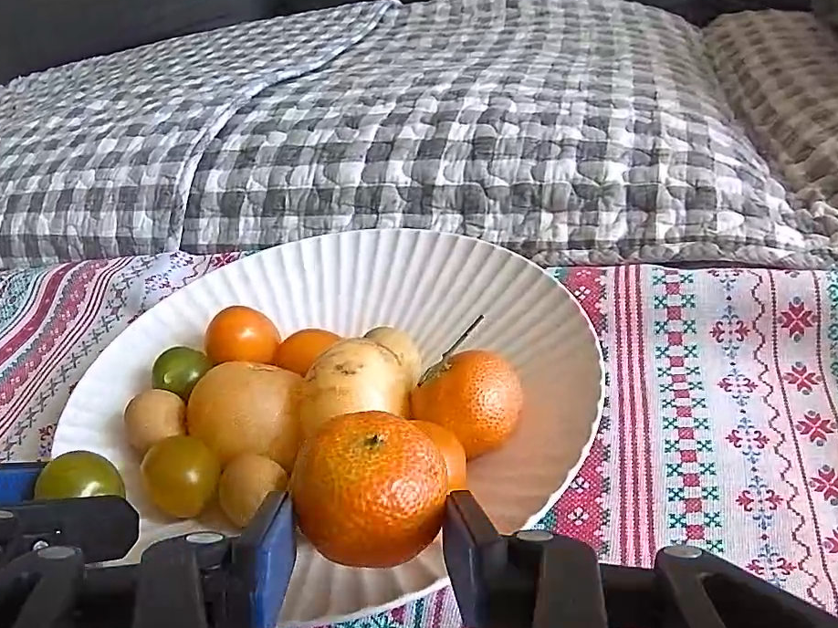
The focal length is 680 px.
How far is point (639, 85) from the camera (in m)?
0.41
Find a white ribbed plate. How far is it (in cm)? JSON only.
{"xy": [416, 280], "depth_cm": 30.7}
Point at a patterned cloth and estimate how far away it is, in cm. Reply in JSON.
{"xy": [558, 128], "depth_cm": 35.7}
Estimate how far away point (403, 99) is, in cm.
42.3
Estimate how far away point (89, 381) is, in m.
0.28
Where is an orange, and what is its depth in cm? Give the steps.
Location: (371, 482)
Endpoints: (290, 488), (446, 488)
Apparent span = 446 - 290 = 156 px
Actual span ~ 3.1 cm
Depth = focal length * actual span / apparent span = 680 * 3.1 / 156 = 13.5 cm
